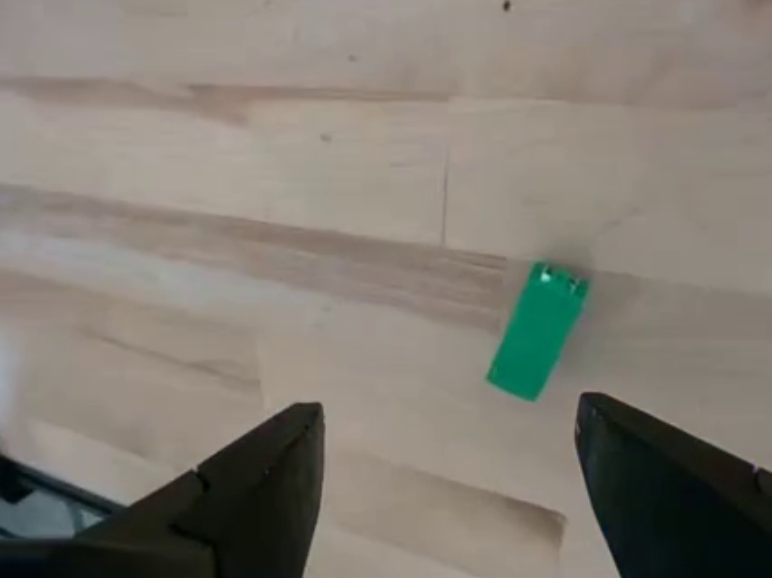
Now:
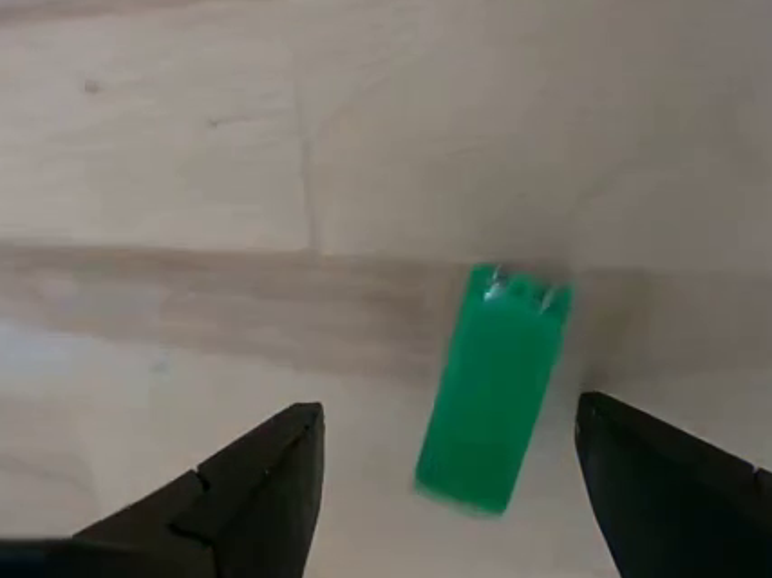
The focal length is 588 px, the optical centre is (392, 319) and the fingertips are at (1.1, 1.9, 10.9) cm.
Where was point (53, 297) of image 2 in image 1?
[267, 258]
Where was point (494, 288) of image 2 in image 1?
[545, 276]
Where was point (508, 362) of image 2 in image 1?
[548, 316]
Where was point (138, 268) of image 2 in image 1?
[327, 245]
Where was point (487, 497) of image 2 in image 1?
[526, 388]
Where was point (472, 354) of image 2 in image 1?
[528, 309]
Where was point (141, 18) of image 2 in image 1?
[365, 105]
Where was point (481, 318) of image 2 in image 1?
[535, 293]
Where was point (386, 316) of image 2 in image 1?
[478, 287]
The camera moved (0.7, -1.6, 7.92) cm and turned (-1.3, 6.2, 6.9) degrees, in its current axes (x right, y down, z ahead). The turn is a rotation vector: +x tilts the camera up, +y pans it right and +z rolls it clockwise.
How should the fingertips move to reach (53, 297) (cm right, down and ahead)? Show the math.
Match in image 1: (267, 258)
Lens distortion: small
With the camera's turn undone = (267, 258) rotated by (1.3, -6.2, -6.9) degrees = (191, 262)
Shift in x = 191 − 53 = 138 px
Pixels from centre = 191 − 392 = -201 px
Depth = (focal length × move right − pixels from centre × move ahead) / shift = (588 × 0.7 − (-201) × 7.92) / 138 = (411.6 − (-1591.92)) / 138 = 2003.52 / 138 = 14.5 cm
Right of the camera = (x − centre x) × depth / focal length = (53 − 392) × 14.5 / 588 = -8.4 cm
Down from the camera = (y − centre y) × depth / focal length = (297 − 319) × 14.5 / 588 = -0.5 cm
Offset = (right, down, depth) − fingertips = (-8.4, -0.5, 14.5) − (1.1, 1.9, 10.9) = (-9.5, -2.4, 3.6) cm
Between the fingers? no
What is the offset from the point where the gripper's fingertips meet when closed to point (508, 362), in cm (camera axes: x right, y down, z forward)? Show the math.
Match in image 1: (548, 316)
Lens distortion: small
With the camera's turn undone = (548, 316) rotated by (1.3, -6.2, -6.9) degrees = (480, 288)
Shift in y = 288 − 362 = -74 px
Pixels from centre = 288 − 319 = -31 px
Depth = (focal length × move down − pixels from centre × move ahead) / shift = (588 × (-1.6) − (-31) × 7.92) / (-74) = (-940.8 − (-245.52)) / (-74) = -695.28 / (-74) = 9.4 cm
Right of the camera = (x − centre x) × depth / focal length = (508 − 392) × 9.4 / 588 = 1.9 cm
Down from the camera = (y − centre y) × depth / focal length = (362 − 319) × 9.4 / 588 = 0.7 cm
Offset = (right, down, depth) − fingertips = (1.9, 0.7, 9.4) − (1.1, 1.9, 10.9) = (0.8, -1.2, -1.5) cm
Between the fingers? maybe
